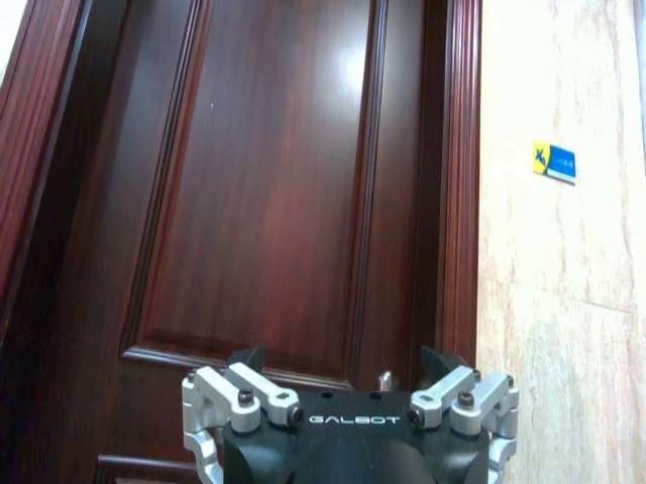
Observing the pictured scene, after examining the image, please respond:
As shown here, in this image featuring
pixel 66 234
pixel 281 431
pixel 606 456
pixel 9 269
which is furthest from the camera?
pixel 606 456

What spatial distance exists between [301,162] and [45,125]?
434mm

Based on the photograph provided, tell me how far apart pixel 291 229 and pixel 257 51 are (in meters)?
0.315

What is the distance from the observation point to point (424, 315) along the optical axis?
673 mm

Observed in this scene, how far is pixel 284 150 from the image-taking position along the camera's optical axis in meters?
0.714

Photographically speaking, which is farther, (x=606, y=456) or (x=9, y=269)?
(x=606, y=456)

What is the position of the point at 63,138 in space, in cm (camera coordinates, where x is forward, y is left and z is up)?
(52.2, 42.9, 13.2)

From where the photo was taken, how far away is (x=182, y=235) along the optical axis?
63.4 cm

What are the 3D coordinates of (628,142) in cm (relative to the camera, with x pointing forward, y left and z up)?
(83.0, -75.0, 20.0)

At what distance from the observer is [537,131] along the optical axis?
29.93 inches

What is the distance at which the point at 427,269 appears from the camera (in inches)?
27.16

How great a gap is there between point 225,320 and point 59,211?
301 mm

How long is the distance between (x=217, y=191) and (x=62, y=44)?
0.966 ft

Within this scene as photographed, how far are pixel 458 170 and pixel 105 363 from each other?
71.4 cm

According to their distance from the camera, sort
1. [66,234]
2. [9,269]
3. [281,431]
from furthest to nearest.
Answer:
[66,234] → [9,269] → [281,431]

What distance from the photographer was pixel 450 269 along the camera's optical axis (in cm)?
63.8

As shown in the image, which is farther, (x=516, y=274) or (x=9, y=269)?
(x=516, y=274)

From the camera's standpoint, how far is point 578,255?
732 millimetres

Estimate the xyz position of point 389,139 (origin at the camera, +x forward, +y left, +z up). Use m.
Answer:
(0.778, -0.139, 0.192)

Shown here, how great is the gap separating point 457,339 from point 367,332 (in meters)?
0.176

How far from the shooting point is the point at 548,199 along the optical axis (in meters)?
0.737

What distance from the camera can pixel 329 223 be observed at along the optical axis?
27.99 inches
